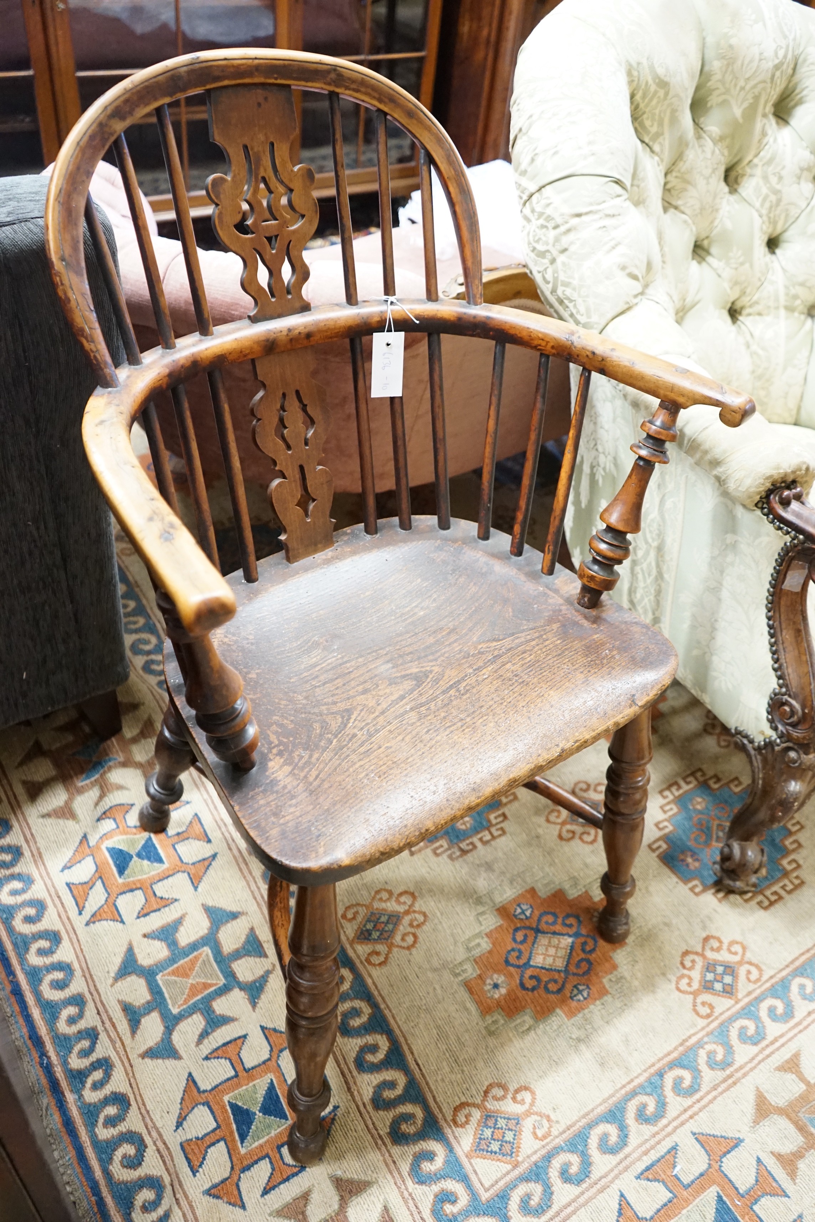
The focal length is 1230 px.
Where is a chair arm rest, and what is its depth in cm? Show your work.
Pixel: (297, 330)
Opposite edges: (97, 477), (747, 398)
Span in the image = √((747 − 97)² + (477 − 398)²) = 655 px
Real span ≈ 57.3 cm
Distance = focal length × real span ÷ span in the image = 1230 × 57.3 ÷ 655 = 107.6 cm
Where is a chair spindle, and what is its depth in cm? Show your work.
Pixel: (206, 330)
Opposite edges: (163, 107), (254, 579)
Span in the image = √((254 − 163)² + (579 − 107)²) = 481 px
Real span ≈ 43.7 cm
Distance = focal length × real span ÷ span in the image = 1230 × 43.7 ÷ 481 = 111.7 cm
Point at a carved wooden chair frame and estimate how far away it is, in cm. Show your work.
Pixel: (293, 435)
Opposite edges: (242, 59), (319, 1154)
Span in the image = √((319 − 242)² + (1154 − 59)²) = 1098 px
Real span ≈ 97.5 cm
Distance = focal length × real span ÷ span in the image = 1230 × 97.5 ÷ 1098 = 109.2 cm
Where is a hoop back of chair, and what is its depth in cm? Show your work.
Pixel: (266, 257)
Opposite edges: (219, 51), (314, 550)
Span in the image = √((314 − 219)² + (550 − 51)²) = 508 px
Real span ≈ 45.2 cm
Distance = focal length × real span ÷ span in the image = 1230 × 45.2 ÷ 508 = 109.4 cm
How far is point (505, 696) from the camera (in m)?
1.091
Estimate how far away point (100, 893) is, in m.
1.359
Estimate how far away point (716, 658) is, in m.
1.363
